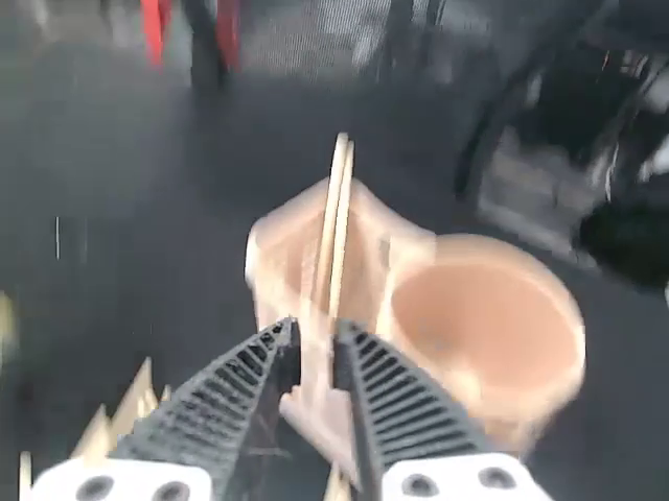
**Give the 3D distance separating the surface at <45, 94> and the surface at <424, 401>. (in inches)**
That's roughly 21.2 inches.

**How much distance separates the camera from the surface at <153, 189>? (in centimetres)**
I'd estimate 42.7 centimetres.

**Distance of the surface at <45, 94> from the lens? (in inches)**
The camera is 19.3 inches from the surface at <45, 94>.

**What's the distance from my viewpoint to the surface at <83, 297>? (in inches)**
The surface at <83, 297> sits about 14.3 inches away.

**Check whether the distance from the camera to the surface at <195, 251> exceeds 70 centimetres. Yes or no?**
No

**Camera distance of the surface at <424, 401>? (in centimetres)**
Roughly 9.4 centimetres.

